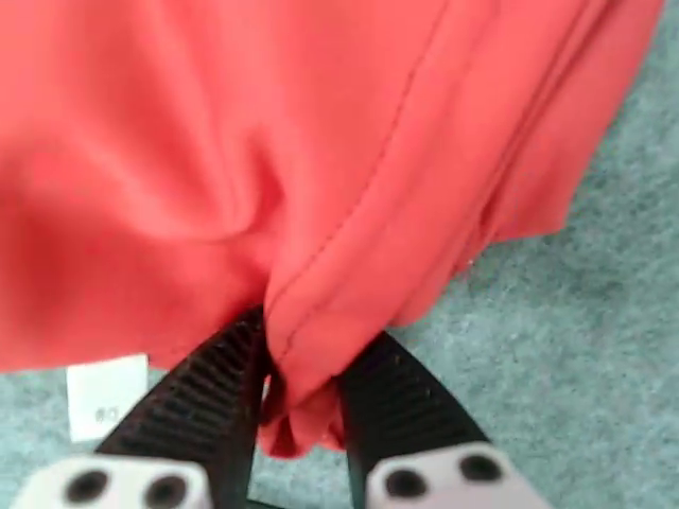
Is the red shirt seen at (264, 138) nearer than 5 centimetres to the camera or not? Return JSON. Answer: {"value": false}
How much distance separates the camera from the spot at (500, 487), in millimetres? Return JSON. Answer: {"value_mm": 73}
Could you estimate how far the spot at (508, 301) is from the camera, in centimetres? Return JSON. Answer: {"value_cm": 12.9}
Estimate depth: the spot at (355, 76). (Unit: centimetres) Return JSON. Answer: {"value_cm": 9.4}
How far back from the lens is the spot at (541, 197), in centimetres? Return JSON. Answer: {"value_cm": 10.6}
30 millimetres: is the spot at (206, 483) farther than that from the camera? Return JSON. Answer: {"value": true}
